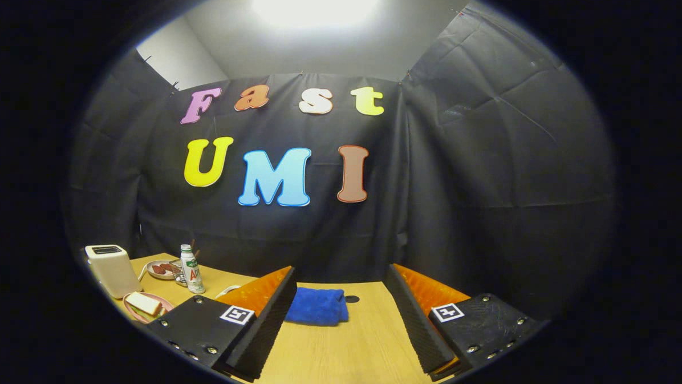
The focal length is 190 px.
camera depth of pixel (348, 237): 816 millimetres
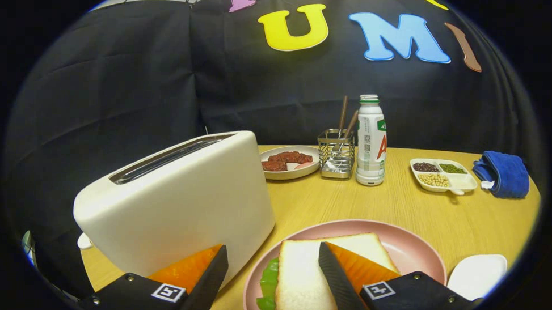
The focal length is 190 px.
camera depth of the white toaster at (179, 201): 132 millimetres
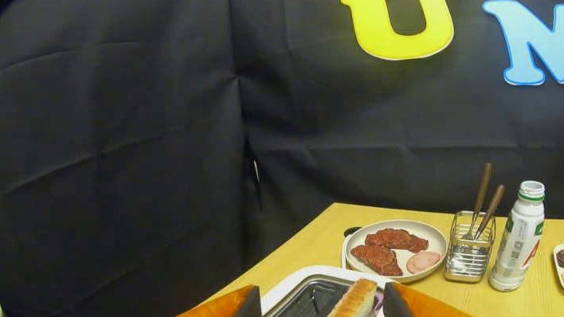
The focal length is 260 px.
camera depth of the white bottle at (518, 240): 229 millimetres
